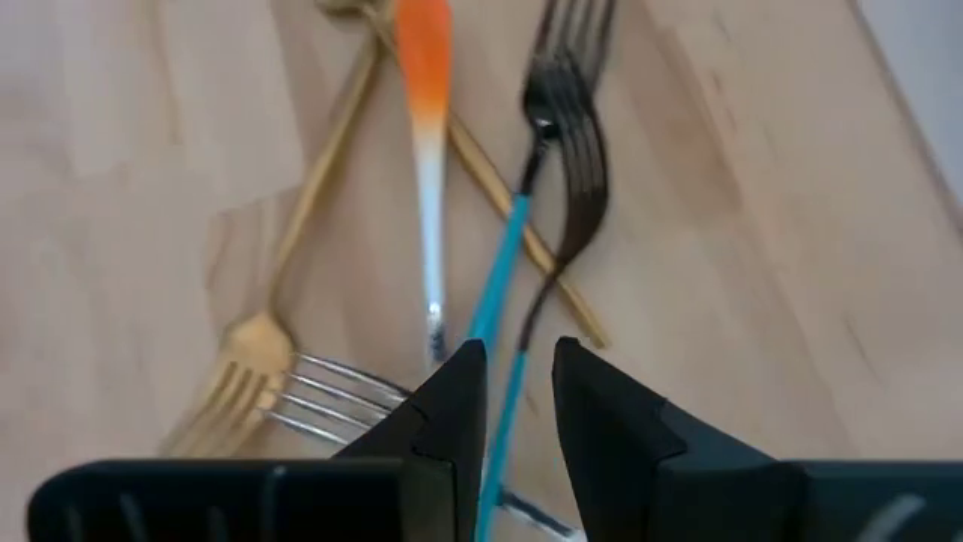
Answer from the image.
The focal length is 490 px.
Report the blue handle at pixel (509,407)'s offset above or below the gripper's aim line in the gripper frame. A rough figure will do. Go 4 centimeters down.
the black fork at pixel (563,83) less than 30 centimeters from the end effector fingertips Yes
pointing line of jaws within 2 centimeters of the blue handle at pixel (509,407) No
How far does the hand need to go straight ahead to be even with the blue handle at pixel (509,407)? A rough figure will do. 3 centimeters ahead.
